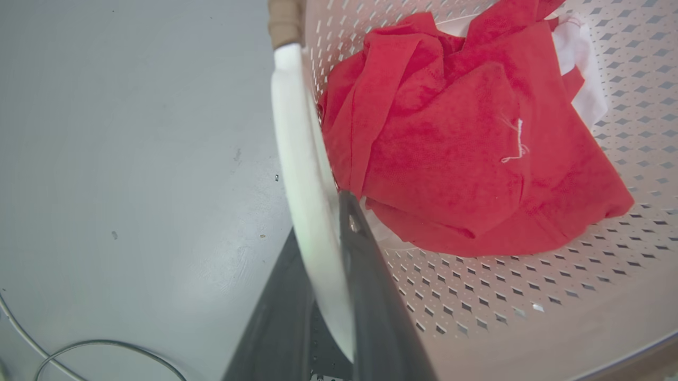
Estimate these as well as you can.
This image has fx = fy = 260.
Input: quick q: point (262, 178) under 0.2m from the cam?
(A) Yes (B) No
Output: (B) No
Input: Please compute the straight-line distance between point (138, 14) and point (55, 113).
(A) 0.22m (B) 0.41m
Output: (A) 0.22m
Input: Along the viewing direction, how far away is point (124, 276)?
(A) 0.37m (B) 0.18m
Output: (A) 0.37m
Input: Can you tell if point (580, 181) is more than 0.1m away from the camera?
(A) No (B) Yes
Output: (B) Yes
